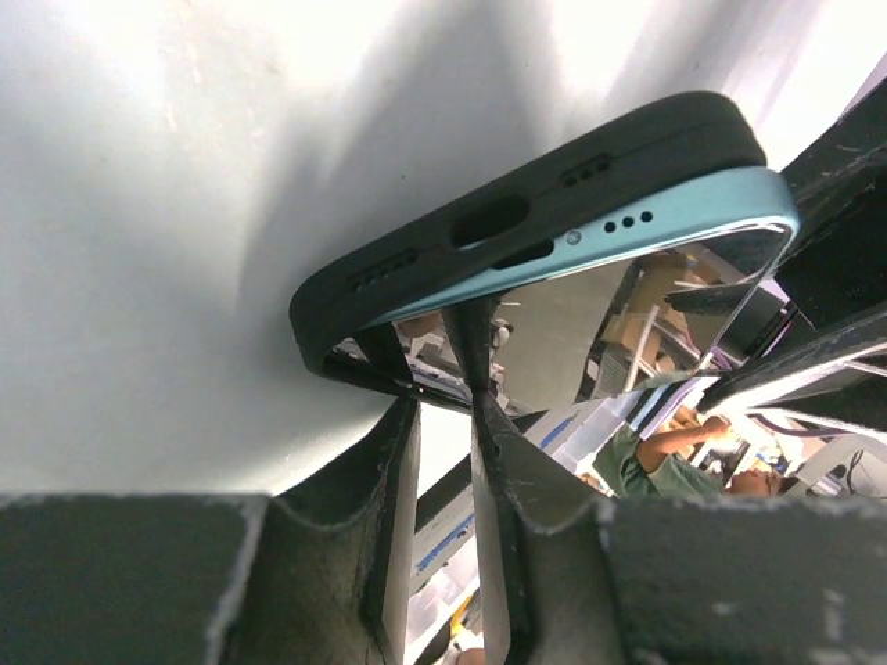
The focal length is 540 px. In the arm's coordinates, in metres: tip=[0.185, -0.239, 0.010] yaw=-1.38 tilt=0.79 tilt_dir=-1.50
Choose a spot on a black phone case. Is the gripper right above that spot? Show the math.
Black phone case: at (685, 137)
Spot straight below the gripper: (441, 401)
Gap right in the picture ≈ 0.031 m
Gap up in the picture ≈ 0.081 m
Picture right, in the arm's axes = (cos(yaw), sin(yaw)) = (cos(-1.38), sin(-1.38)) = (0.190, -0.982)
Picture up, in the arm's axes = (-sin(yaw), cos(yaw)) = (0.982, 0.190)
Move = gap right × picture right + gap up × picture up = 0.031 × (0.190, -0.982) + 0.081 × (0.982, 0.190) = (0.085, -0.015) m
New position = tip + move = (0.185, -0.239) + (0.085, -0.015) = (0.270, -0.254) m
Distance to move = √(0.085² + (-0.015)²) = 0.086 m
Lined up (within 0.02 m)? 0.086 ≥ 0.02, so no
